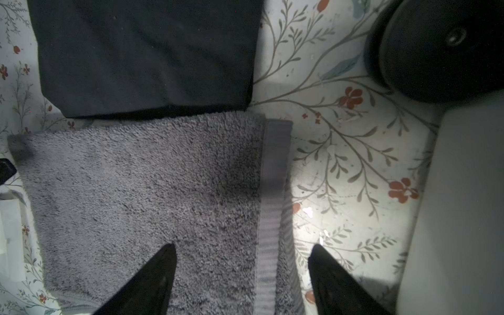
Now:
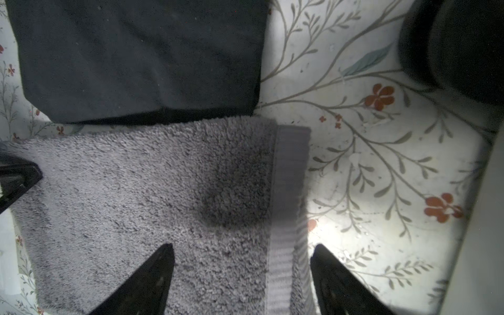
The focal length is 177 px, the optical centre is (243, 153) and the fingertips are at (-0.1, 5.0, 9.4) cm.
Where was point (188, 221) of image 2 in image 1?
[191, 200]
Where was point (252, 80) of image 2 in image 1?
[245, 82]
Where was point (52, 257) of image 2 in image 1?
[60, 242]
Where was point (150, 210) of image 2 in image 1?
[156, 193]
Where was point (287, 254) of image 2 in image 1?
[274, 229]
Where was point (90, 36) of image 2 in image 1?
[106, 41]
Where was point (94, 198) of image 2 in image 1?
[106, 184]
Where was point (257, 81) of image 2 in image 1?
[250, 82]
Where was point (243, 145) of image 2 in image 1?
[238, 134]
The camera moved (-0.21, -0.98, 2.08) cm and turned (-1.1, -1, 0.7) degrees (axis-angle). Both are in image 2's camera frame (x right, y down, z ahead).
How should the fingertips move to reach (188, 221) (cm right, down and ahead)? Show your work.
Same point in image 1: (191, 200)
Lens distortion: small
Corrected for the turn = (191, 200) rotated by (1.1, 1, -0.7) degrees = (195, 197)
Parallax in y = 197 − 221 = -24 px
Pixels from centre = 197 − 153 = 44 px
Depth = (focal length × move down − pixels from centre × move ahead) ÷ parallax = (177 × (-0.98) − 44 × 2.08) ÷ (-24) = (-173.46 − 91.52) ÷ (-24) = -264.98 ÷ (-24) = 11.0 cm
Right of the camera ≈ -3.4 cm
Down from the camera ≈ 3.9 cm
From the fingertips = (right, down, depth) − fingertips = (-3.4, 3.9, 11.0) − (-0.1, 5.0, 9.4) = (-3.3, -1.1, 1.6) cm
Would closing now pinch that exact spot? no
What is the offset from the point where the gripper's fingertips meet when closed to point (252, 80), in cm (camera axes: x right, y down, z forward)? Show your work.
Same point in image 1: (245, 82)
Lens distortion: small
Corrected for the turn = (245, 82) rotated by (1.1, 1, -0.7) degrees = (247, 78)
Parallax in x = 247 − 252 = -5 px, too small to triangulate
Depth by eye ≈ 11.5 cm
Right of the camera ≈ 0.6 cm
Down from the camera ≈ -4.4 cm
From the fingertips = (right, down, depth) − fingertips = (0.6, -4.4, 11.5) − (-0.1, 5.0, 9.4) = (0.7, -9.4, 2.1) cm
Would closing now pinch that exact spot? no
